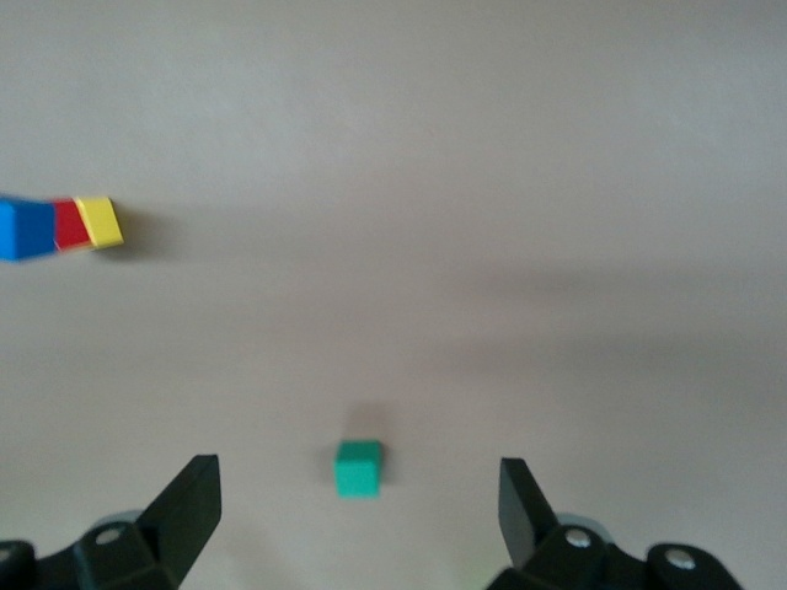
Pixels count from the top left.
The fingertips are thirty-nine centimetres off the tabletop.
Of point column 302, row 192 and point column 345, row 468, point column 302, row 192 is lower.
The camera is fifty-three centimetres above the tabletop.
